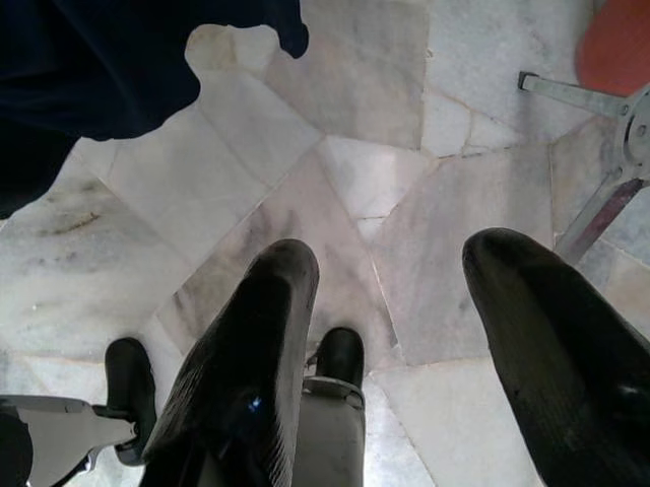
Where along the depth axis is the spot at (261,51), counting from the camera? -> ~65.2 centimeters
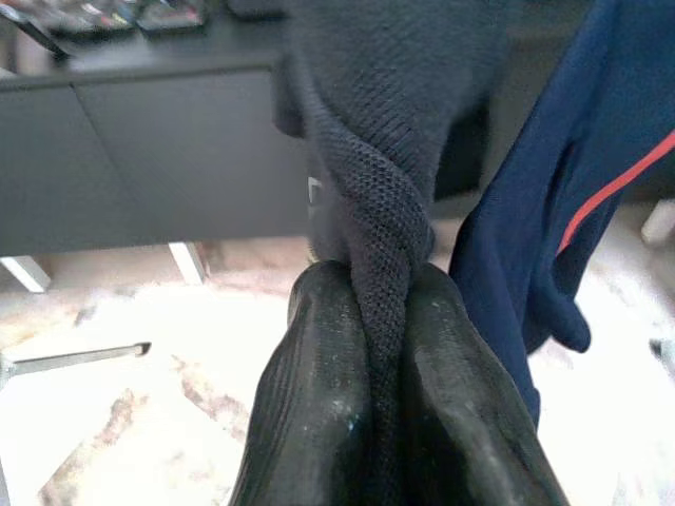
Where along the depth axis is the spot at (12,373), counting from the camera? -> ~56.8 centimeters
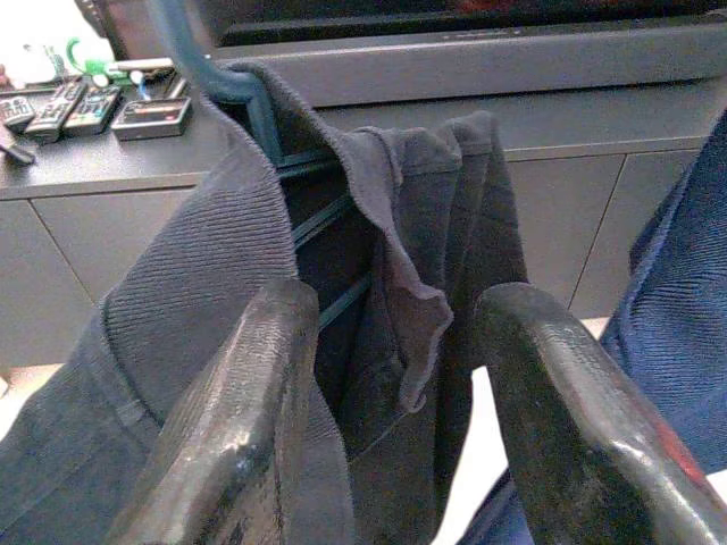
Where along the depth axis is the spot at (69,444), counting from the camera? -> ~12.7 centimeters
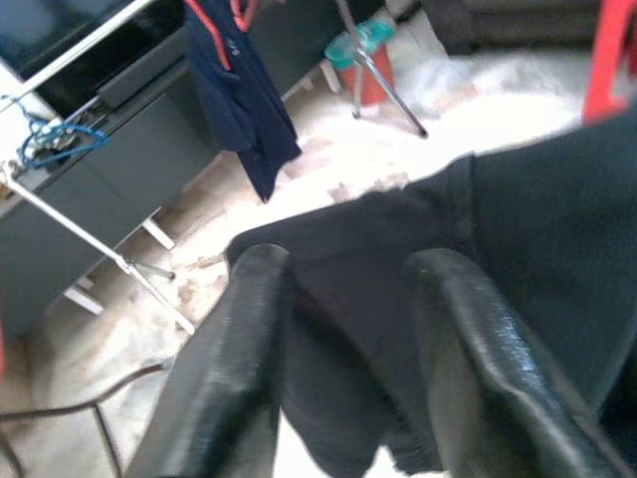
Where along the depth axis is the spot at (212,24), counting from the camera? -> ~107.3 centimeters
